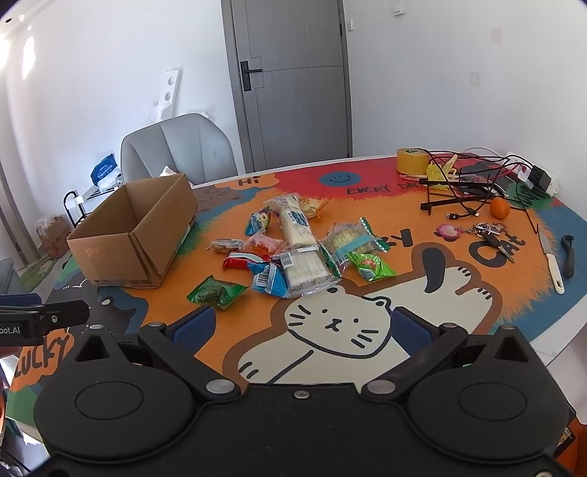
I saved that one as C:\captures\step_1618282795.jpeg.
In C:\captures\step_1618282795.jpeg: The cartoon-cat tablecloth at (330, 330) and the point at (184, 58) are 2.03 m apart.
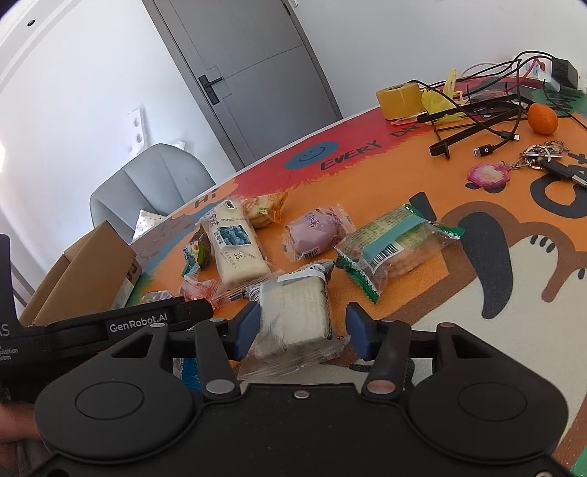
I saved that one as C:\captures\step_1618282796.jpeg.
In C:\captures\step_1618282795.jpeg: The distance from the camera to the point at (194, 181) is 1.05 m.
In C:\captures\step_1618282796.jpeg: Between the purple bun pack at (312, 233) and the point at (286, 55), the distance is 1.84 m.
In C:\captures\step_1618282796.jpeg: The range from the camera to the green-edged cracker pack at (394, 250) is 0.16 m.
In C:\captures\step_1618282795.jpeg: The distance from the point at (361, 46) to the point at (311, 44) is 0.40 m.
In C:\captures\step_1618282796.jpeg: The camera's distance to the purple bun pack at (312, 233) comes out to 0.21 m.
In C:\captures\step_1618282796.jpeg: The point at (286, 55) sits 1.55 m from the camera.
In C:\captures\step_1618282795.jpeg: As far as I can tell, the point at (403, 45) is 1.00 m from the camera.
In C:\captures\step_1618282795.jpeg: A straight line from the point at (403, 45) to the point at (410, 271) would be 1.23 m long.
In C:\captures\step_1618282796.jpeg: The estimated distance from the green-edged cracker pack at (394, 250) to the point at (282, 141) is 1.86 m.
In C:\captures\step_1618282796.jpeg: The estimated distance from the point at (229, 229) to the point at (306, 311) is 0.15 m.
